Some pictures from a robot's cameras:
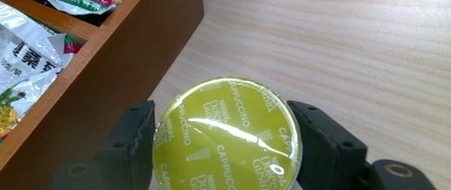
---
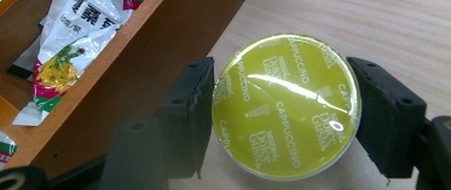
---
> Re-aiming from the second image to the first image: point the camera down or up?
Up
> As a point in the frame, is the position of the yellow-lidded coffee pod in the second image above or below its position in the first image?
Above
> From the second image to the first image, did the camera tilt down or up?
Up
